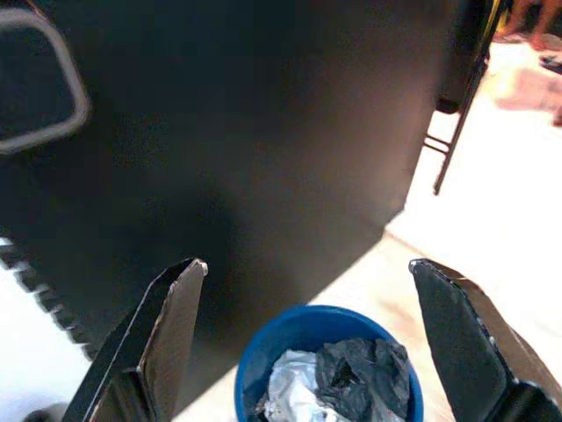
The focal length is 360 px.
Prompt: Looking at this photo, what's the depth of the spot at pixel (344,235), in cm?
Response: 89.8 centimeters

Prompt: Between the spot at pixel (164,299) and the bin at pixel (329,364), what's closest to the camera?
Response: The spot at pixel (164,299)

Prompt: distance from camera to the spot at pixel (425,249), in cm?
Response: 107.5 centimeters

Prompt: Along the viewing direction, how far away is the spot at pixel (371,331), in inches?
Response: 25.9 inches

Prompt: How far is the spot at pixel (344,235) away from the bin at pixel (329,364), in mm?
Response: 319 millimeters

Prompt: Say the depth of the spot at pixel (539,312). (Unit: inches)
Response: 36.3 inches

